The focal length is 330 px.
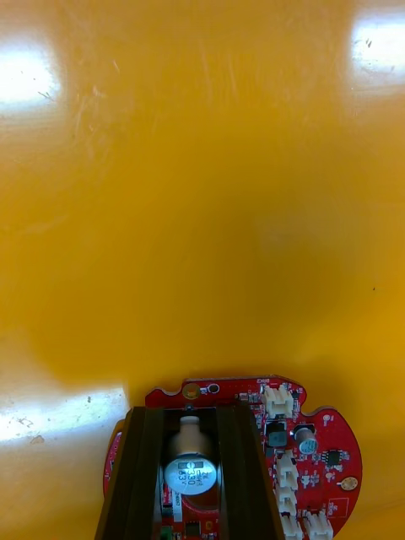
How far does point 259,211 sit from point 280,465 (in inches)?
3.30

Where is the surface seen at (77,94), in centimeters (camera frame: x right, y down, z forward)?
(-2.9, -4.2, 8.2)

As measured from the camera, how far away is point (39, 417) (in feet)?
0.344

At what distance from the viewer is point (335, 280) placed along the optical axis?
11.1cm

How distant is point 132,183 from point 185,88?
1.12 inches

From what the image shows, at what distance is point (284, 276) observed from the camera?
0.107 m

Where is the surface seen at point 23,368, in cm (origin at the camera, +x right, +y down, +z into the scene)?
(-5.2, 3.2, 9.9)

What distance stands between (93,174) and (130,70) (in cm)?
2.8

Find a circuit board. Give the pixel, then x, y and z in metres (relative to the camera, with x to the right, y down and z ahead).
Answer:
(326, 456), at (0.045, 0.067, 0.113)

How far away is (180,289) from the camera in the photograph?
10.1 centimetres

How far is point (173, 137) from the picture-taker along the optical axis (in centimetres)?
8.9

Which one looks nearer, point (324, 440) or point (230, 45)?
point (230, 45)

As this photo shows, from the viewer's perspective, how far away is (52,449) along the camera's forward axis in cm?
10.9

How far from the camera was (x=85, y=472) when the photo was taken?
0.114 metres

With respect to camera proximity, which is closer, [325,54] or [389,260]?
[325,54]

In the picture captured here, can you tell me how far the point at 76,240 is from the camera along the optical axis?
0.092 metres
